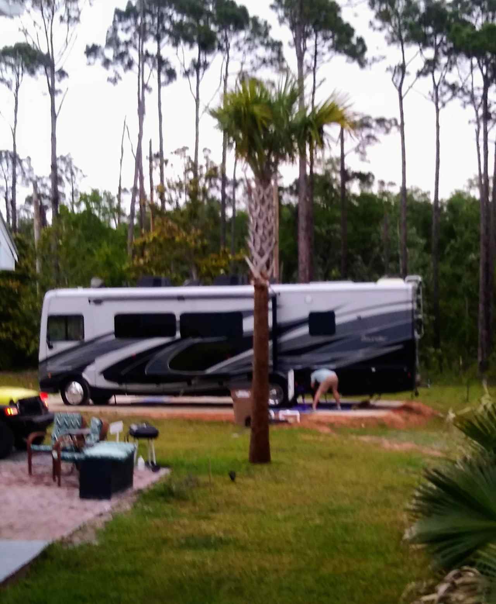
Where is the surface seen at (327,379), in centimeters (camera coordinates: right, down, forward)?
(160, 156, 1714)

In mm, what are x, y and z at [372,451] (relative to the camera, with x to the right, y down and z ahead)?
(1804, 2170, 12328)

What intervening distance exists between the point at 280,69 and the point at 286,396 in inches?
359

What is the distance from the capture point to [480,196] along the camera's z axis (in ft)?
112

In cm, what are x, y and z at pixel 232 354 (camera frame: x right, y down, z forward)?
(-34, 114, 1864)

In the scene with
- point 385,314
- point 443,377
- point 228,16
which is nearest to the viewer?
point 385,314

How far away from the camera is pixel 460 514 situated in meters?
5.38

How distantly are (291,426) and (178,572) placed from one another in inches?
344

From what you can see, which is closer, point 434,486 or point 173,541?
point 434,486

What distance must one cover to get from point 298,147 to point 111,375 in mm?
10109

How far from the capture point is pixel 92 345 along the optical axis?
19.1 metres

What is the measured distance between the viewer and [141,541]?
706cm

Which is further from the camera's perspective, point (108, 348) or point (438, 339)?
point (438, 339)

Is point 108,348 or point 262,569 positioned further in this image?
point 108,348

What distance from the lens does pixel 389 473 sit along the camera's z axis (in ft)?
33.7

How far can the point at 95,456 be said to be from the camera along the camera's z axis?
855 centimetres

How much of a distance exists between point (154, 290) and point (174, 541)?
39.6 ft

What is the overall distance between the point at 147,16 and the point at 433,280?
57.0 feet

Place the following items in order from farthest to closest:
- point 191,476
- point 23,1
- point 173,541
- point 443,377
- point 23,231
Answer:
point 23,231 > point 443,377 > point 23,1 > point 191,476 > point 173,541

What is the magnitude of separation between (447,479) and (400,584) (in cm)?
96

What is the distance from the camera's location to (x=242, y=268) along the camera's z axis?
35312 millimetres

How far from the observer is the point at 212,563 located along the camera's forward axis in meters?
6.47

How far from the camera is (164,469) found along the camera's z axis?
10430 mm
